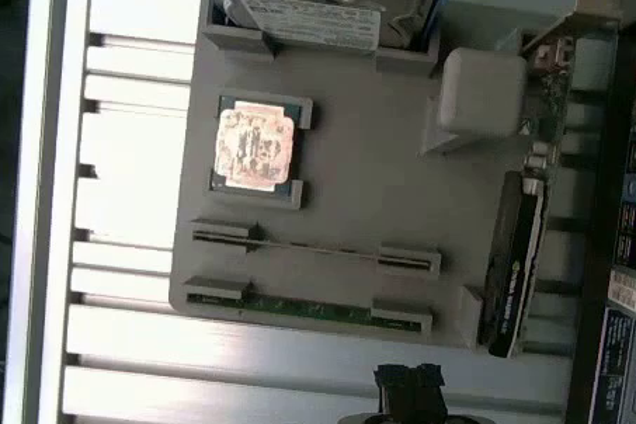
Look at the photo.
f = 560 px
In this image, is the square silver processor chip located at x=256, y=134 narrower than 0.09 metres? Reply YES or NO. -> YES
